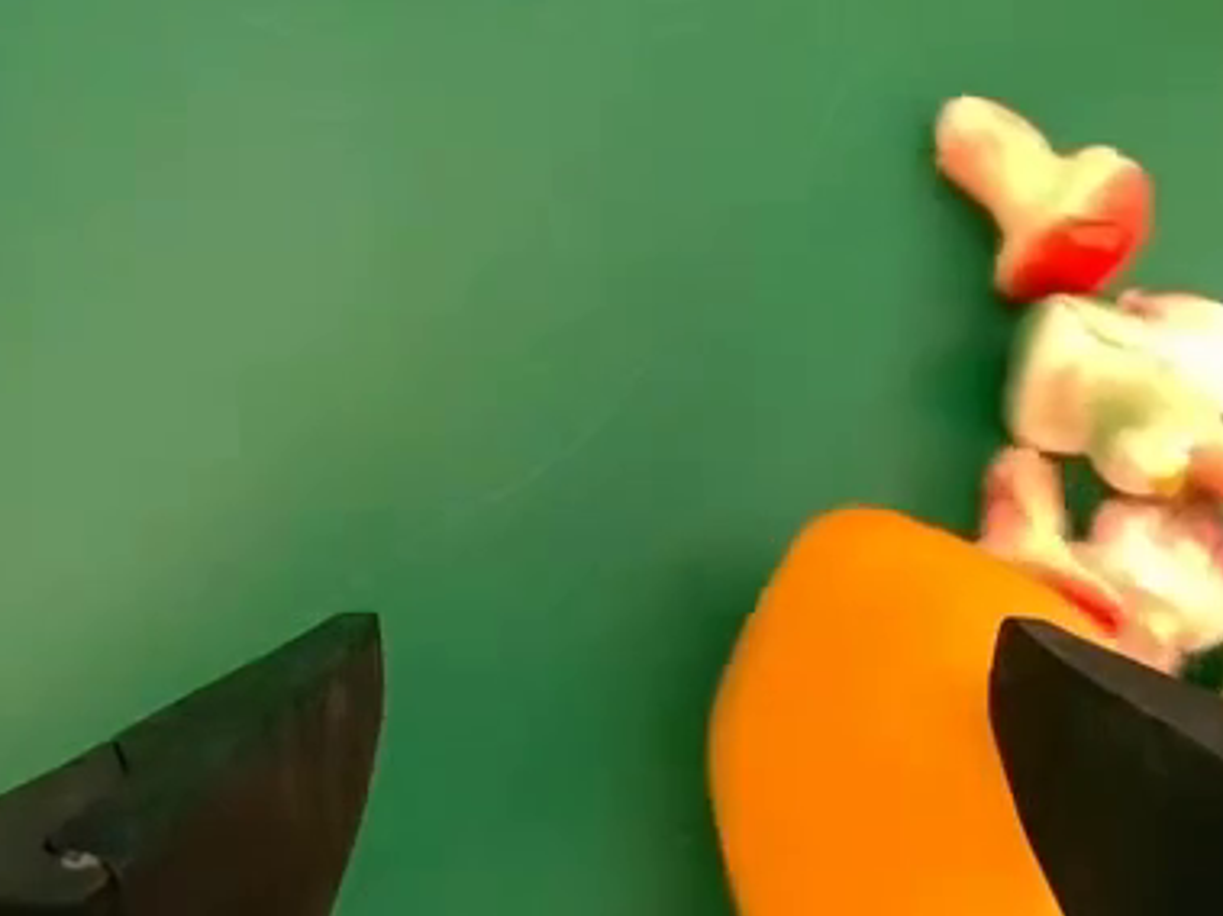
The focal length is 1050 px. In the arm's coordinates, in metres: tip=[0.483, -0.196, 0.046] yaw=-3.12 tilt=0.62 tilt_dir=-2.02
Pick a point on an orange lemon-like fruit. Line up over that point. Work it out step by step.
Orange lemon-like fruit: at (889, 795)
Where the gripper would land: (526, 673)
Gap right in the picture ≈ 0.026 m
Gap up in the picture ≈ -0.014 m
Picture right, in the arm's axes = (cos(yaw), sin(yaw)) = (cos(-3.12), sin(-3.12)) = (-1.000, -0.022)
Picture up, in the arm's axes = (-sin(yaw), cos(yaw)) = (0.022, -1.000)
Move = gap right × picture right + gap up × picture up = 0.026 × (-1.000, -0.022) + (-0.014) × (0.022, -1.000) = (-0.026, 0.013) m
Target = tip + move = (0.483, -0.196) + (-0.026, 0.013) = (0.457, -0.183) m
Length of the move = √((-0.026)² + 0.013²) = 0.029 m
Lined up before the move (within 0.02 m)? 0.029 ≥ 0.02, so no
